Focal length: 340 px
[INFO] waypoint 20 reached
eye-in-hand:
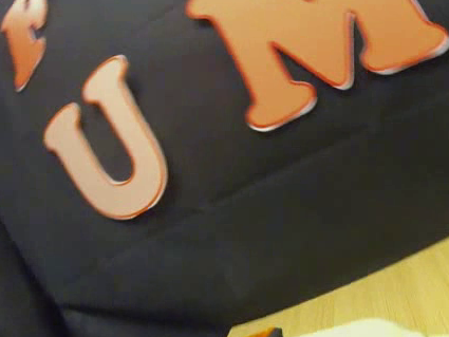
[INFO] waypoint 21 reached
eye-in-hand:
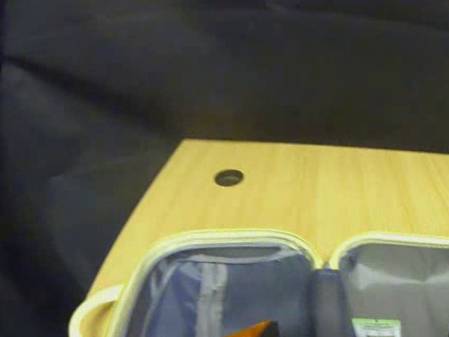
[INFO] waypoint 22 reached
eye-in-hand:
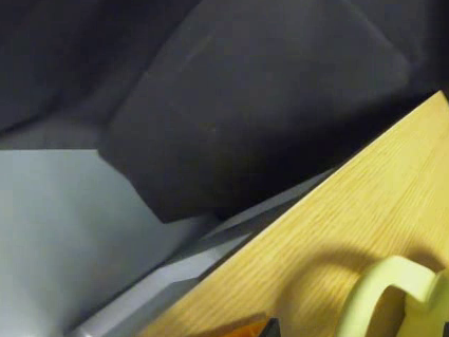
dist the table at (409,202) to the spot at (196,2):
0.498 meters
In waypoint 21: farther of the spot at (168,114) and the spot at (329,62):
the spot at (168,114)
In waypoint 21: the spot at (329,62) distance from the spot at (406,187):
0.317 meters
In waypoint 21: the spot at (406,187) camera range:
0.592 meters
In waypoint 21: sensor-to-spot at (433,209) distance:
0.522 meters
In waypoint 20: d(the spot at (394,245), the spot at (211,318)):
0.519 meters
